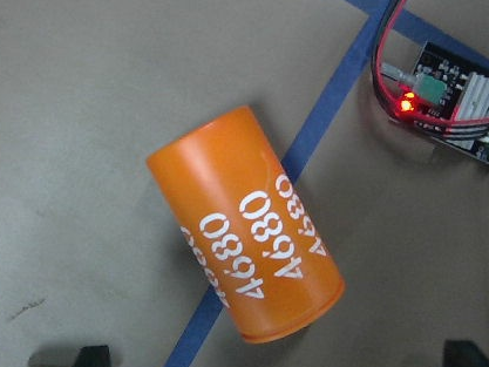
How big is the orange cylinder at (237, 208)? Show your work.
Actual span: about 8.0 cm
Edges: (194, 130), (302, 327)
Span in the image = sqrt((302 - 194)^2 + (327 - 130)^2) = 225 px
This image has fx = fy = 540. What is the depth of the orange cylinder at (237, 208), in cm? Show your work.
Distance from the camera = focal length * actual span / span in the image = 540 * 8.0 / 225 = 19.2 cm
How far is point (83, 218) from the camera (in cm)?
23.7
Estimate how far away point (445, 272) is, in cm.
23.9
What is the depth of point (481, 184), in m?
0.238
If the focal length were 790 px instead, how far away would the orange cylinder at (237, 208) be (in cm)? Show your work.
Distance from the camera = focal length * actual span / span in the image = 790 * 8.0 / 225 = 28.1 cm
